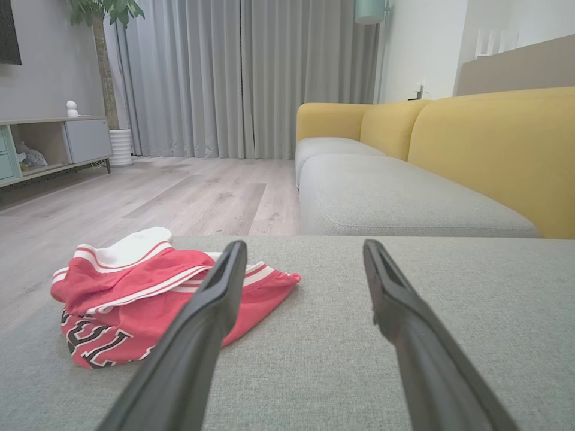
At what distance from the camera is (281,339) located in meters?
0.26

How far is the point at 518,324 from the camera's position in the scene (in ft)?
0.87

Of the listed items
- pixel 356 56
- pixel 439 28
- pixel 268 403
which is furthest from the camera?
pixel 356 56

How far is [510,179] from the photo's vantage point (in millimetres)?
849

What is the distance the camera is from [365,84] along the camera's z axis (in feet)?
11.64

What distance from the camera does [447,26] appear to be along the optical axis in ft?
6.00

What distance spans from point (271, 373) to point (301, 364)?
0.03 m

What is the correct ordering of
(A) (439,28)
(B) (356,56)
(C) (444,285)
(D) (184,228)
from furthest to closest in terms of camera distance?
(B) (356,56) → (A) (439,28) → (D) (184,228) → (C) (444,285)

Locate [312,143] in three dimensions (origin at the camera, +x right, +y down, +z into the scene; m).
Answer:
(0.207, -0.577, 2.362)

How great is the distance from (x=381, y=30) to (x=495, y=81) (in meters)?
2.35

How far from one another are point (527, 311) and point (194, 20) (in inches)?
158.75

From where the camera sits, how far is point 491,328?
26.4 cm

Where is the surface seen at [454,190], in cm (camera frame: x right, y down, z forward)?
(54.4, -8.1, 92.0)

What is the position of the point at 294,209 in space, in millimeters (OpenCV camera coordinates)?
(46, -39, 1876)

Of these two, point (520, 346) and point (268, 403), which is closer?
point (268, 403)

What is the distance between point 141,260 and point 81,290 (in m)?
0.08

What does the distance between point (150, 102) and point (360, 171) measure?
336.4 cm

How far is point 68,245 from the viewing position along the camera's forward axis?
1336mm

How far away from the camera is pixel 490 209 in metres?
0.76

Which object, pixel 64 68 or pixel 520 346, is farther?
pixel 64 68

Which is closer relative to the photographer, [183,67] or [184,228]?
[184,228]

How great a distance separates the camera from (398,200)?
76.6 cm

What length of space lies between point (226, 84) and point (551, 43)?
124.84 inches
